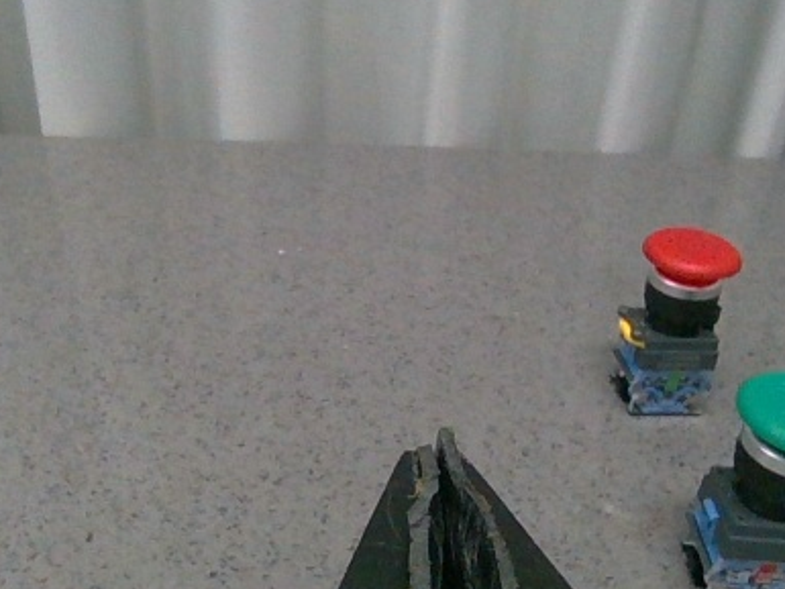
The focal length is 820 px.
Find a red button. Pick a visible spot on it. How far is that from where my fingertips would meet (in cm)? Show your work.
Where the fingertips would meet: at (426, 443), depth: about 10.2 cm
Red button: at (686, 253), depth: about 32.2 cm
Forward = object depth - fingertip depth = 32.2 - 10.2 = 22.0 cm
Right of the fingertips: about 12.5 cm
Down from the fingertips: about -3.5 cm
Total distance = sqrt(forward^2 + right^2 + down^2) = sqrt(22.0^2 + 12.5^2 + (-3.5)^2) = 25.5 cm
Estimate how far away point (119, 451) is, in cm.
32.6
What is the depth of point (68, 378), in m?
0.369
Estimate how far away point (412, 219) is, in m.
0.535
